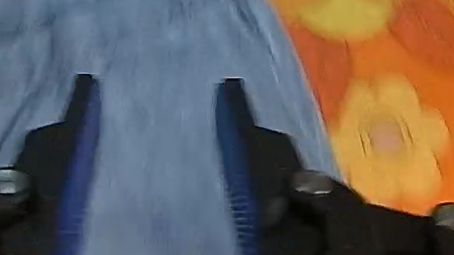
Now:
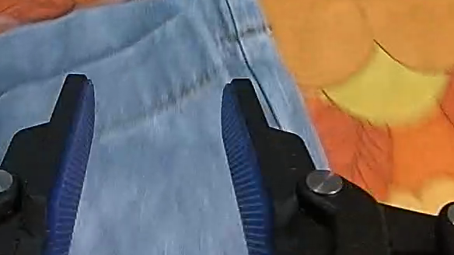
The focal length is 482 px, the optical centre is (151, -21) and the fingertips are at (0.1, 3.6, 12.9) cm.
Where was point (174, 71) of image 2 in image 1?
out of view
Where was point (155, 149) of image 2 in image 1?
[172, 50]
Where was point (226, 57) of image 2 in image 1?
out of view
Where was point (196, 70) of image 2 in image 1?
out of view
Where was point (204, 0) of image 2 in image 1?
out of view
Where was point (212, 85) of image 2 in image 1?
[212, 7]
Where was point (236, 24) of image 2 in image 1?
out of view
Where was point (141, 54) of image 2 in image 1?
out of view
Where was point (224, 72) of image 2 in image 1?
out of view
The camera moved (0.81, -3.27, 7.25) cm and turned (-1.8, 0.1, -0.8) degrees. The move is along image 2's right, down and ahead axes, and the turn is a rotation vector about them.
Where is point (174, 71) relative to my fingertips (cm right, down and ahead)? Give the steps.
In image 1: out of view, so can't triangulate
Estimated depth ≈ 18.0 cm
Right of the camera = (x - centre x) · depth / focal length = (174 - 151) · 18.0 / 482 = 0.9 cm
Down from the camera = (y - centre y) · depth / focal length = (71 - (-21)) · 18.0 / 482 = 3.4 cm
From the fingertips = (right, down, depth) - fingertips = (0.9, 3.4, 18.0) - (0.1, 3.6, 12.9) = (0.8, -0.2, 5.1) cm
Is that point where the fingertips would close? no
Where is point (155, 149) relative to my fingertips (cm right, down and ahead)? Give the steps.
In image 1: (172, 50)
Lens distortion: small
Corrected for the turn = (172, 50) rotated by (1.8, -0.1, 0.8) degrees = (170, 35)
Disparity in y = 35 - 149 = -114 px
Pixels from centre = 35 - (-21) = 56 px
Depth = (focal length · move down - pixels from centre · move ahead) / disparity = (482 · (-3.27) - 56 · 7.25) / (-114) = (-1576.14 - 406) / (-114) = -1982.14 / (-114) = 17.4 cm
Right of the camera ≈ 0.2 cm
Down from the camera ≈ 6.5 cm
From the fingertips = (right, down, depth) - fingertips = (0.2, 6.5, 17.4) - (0.1, 3.6, 12.9) = (0.1, 2.9, 4.5) cm
Is that point where the fingertips would close? no
